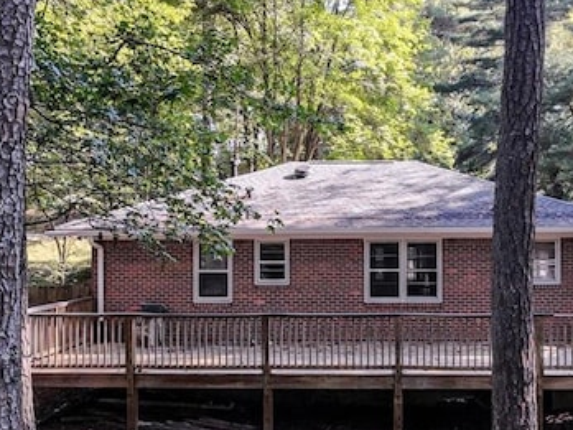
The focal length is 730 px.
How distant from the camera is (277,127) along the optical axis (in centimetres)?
916

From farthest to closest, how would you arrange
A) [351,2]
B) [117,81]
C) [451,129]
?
[451,129], [351,2], [117,81]

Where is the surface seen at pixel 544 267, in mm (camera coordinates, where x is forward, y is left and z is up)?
(13491, -4907, -1000)

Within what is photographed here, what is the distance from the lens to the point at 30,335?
11.4 m

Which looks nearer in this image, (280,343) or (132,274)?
(280,343)

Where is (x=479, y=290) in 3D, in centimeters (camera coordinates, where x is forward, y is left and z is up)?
(1352, -367, -144)

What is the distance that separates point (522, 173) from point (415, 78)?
25.4m

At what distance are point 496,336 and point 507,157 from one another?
4.51 feet

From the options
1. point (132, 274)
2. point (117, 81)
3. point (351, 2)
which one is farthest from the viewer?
point (351, 2)

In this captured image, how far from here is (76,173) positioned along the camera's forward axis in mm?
9615

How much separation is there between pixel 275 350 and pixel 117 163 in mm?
5393

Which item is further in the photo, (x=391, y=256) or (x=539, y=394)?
(x=391, y=256)

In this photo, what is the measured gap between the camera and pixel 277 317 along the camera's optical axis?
425 inches

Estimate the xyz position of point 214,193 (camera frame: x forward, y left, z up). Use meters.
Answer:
(8.40, 0.81, 0.24)

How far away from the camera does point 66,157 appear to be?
885 cm

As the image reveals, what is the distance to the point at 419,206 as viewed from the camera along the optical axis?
45.9 ft

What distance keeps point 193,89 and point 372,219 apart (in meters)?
5.75

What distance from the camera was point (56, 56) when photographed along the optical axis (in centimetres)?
799

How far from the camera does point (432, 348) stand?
1146 centimetres

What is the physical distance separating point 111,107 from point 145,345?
6017 millimetres

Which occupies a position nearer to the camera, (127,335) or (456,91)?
(127,335)

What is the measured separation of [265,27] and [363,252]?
1363 centimetres

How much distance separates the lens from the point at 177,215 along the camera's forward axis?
885cm
